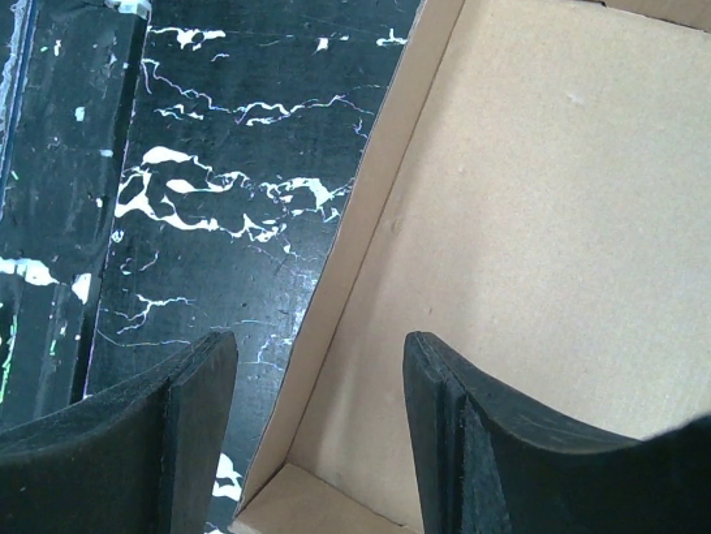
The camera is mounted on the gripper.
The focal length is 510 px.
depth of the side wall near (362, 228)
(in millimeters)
about 215 millimeters
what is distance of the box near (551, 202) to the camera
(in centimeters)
about 22.9 centimeters
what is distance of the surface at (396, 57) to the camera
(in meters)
about 0.248 meters
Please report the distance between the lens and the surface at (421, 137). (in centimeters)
about 24.1 centimeters
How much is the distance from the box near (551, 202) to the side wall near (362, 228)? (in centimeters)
about 8.6 centimeters
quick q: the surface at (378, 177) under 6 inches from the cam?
no
